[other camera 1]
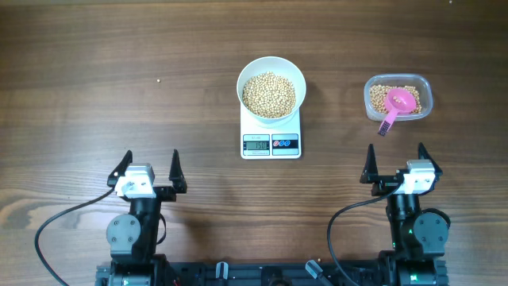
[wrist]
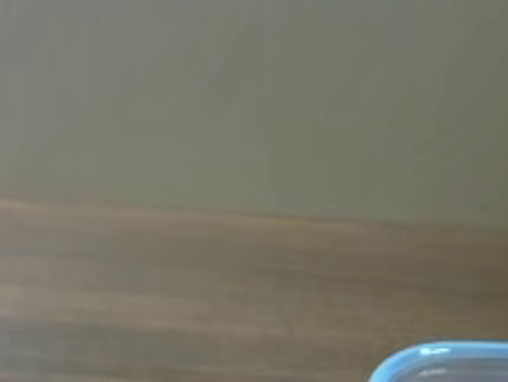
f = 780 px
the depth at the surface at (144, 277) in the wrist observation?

~54.8 cm

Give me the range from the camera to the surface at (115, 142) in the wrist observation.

~64.3 cm

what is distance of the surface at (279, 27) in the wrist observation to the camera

~58.5 cm

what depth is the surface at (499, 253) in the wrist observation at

~57.2 cm

